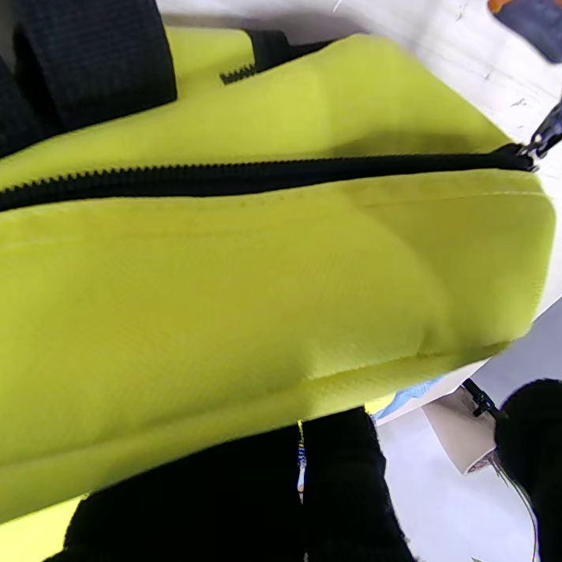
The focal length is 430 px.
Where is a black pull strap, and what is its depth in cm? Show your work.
Location: (91, 42)
Edges: (17, 66), (171, 60)
Size in pixels = √((171 - 17)² + (66 - 60)²) = 154 px
Real size ≈ 3.0 cm
Depth = focal length × real size / size in pixels = 430 × 3.0 / 154 = 8.4 cm
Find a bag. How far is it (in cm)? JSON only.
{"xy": [155, 243], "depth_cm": 8.3}
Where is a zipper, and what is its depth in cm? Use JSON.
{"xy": [211, 180], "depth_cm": 9.2}
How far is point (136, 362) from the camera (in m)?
0.079
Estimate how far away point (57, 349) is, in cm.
7.6
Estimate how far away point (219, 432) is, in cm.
8.3
